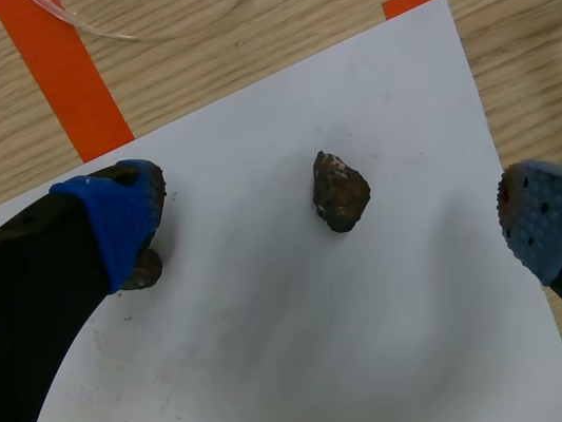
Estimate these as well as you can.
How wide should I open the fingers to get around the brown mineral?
0.8 in.
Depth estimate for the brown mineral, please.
5.3 in.
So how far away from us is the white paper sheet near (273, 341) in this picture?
6.5 in.
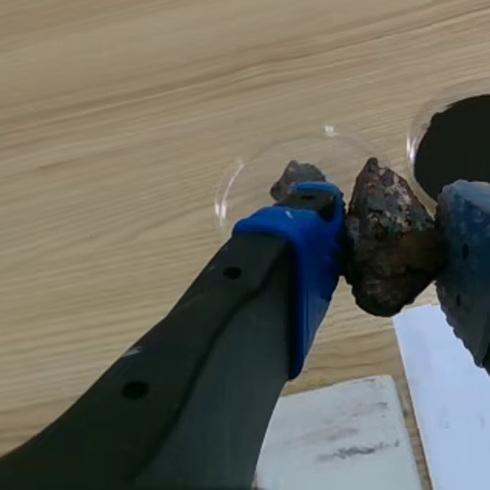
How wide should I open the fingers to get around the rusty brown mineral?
0.9 in.
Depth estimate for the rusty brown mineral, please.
5.4 in.
